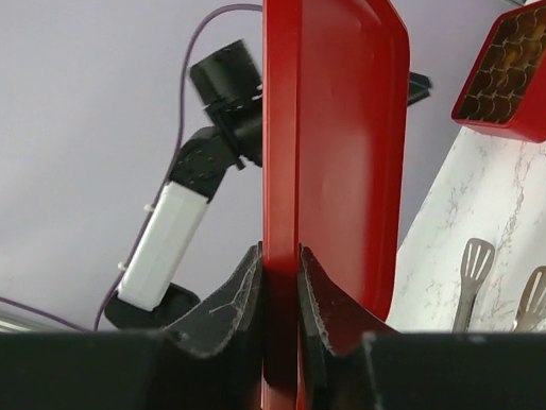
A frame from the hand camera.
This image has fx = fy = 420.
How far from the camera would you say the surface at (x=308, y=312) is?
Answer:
87 mm
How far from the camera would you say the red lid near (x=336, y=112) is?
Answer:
194 mm
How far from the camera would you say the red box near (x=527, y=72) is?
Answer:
548 mm
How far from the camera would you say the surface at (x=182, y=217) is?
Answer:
492 mm
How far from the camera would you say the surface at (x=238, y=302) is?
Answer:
92 mm
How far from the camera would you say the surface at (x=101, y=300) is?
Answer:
936 mm
